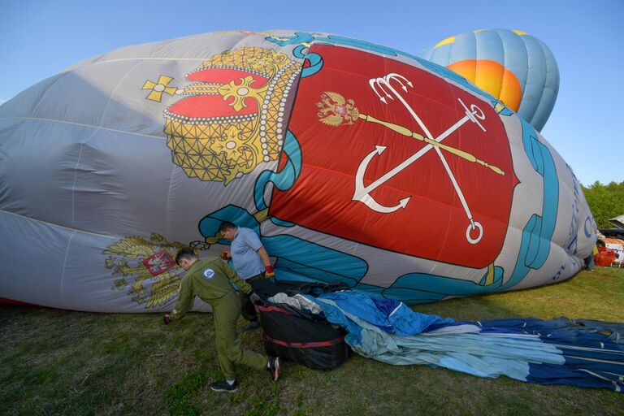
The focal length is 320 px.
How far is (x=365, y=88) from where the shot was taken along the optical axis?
4.24 metres

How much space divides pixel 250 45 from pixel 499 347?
192 inches

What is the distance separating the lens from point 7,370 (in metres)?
2.93

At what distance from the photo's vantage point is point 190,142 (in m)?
3.65

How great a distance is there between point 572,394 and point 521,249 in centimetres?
240

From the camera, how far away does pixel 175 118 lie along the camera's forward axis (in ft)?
12.2

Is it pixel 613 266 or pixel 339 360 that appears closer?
pixel 339 360

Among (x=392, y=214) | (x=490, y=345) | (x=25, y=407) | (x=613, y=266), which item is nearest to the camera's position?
(x=25, y=407)

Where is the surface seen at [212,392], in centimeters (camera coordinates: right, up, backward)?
(-86, -159, -275)

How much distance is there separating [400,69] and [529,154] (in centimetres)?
267

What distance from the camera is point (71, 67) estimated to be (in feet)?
15.0

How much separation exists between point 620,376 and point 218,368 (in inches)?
149

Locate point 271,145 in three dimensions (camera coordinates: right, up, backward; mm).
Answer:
(-465, 719, -3699)

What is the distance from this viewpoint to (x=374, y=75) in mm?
4438

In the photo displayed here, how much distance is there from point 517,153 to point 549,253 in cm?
182

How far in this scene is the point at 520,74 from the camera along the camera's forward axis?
37.7 ft

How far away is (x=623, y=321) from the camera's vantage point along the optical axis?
4621 millimetres

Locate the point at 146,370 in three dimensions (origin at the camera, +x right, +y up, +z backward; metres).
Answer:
(-1.55, -1.52, -2.99)

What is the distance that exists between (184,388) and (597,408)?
356 centimetres

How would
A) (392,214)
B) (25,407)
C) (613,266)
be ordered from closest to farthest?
1. (25,407)
2. (392,214)
3. (613,266)

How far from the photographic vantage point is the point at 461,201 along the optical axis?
430 centimetres

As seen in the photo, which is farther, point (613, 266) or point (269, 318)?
point (613, 266)

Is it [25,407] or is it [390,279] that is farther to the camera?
[390,279]
